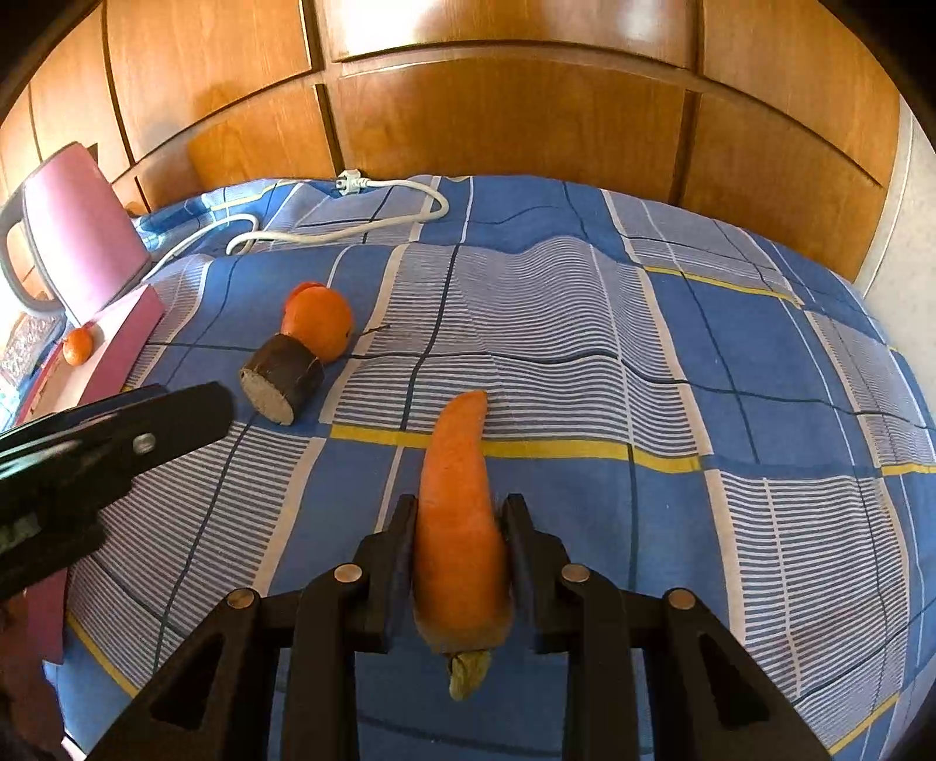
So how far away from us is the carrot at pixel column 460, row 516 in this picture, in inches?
Looks like 3.9 in.
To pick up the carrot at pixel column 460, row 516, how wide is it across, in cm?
The carrot at pixel column 460, row 516: about 2.6 cm.
